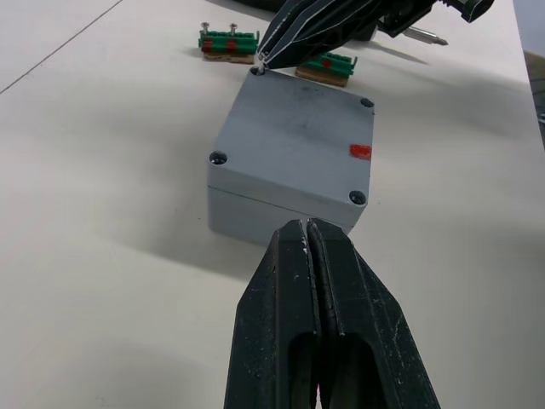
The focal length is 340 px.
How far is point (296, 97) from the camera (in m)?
0.167
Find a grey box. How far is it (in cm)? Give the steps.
Pixel: (290, 158)
Opposite edges: (215, 145), (369, 183)
Size in pixels = sqrt((369 - 215)**2 + (183 - 145)**2) = 159 px
True size ~ 6.7 cm
Distance from the camera = focal length * true size / size in pixels = 340 * 6.7 / 159 = 14.3 cm
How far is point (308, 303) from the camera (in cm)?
6.2
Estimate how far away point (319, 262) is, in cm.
7.3
